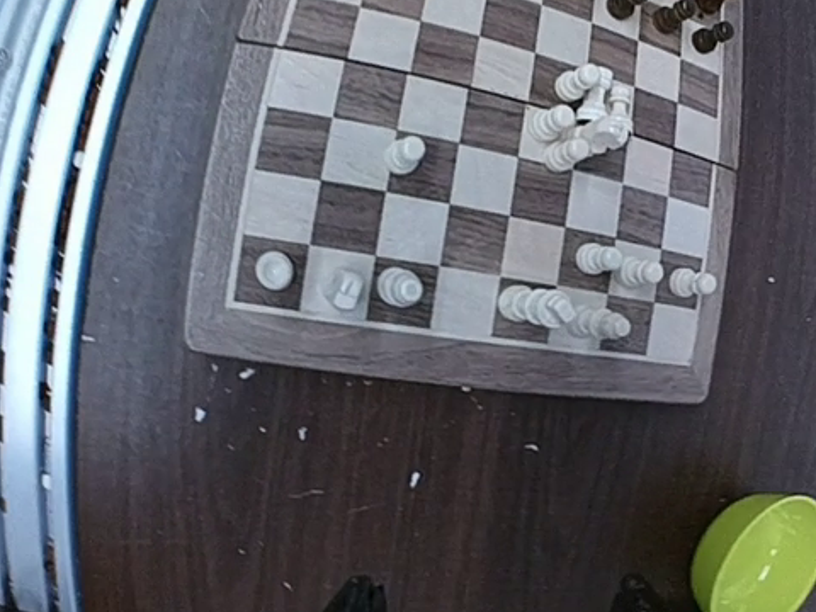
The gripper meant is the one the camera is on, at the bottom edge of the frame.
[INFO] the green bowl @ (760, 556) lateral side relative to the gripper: right
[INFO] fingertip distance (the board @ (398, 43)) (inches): 9.6
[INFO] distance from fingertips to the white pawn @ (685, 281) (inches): 9.7
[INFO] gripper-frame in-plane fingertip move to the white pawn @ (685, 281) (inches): 4.2 to the right, 1.2 down
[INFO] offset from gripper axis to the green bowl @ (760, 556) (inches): 7.9 to the right, 9.5 down
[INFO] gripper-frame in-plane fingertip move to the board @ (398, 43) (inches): 1.8 to the left, 3.7 up
